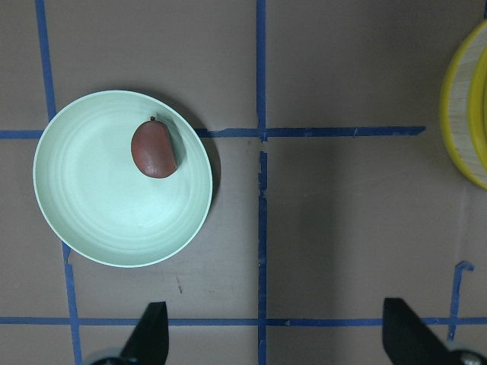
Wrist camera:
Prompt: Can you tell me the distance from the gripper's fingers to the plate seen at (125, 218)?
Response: Close to 12.1 inches.

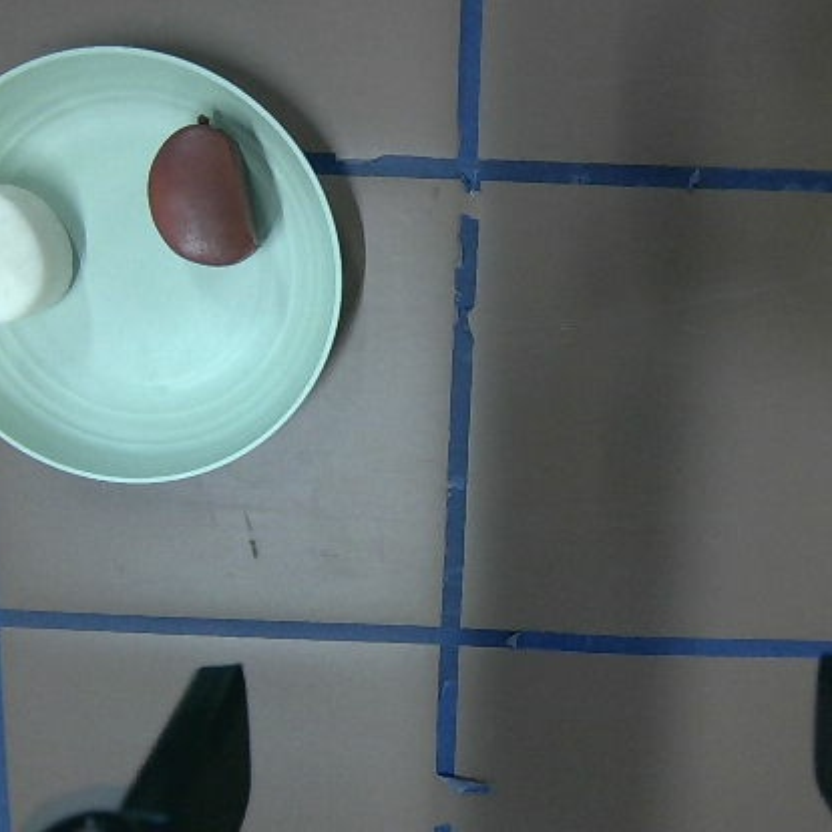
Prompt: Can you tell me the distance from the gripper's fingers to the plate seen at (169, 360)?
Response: Close to 13.3 inches.

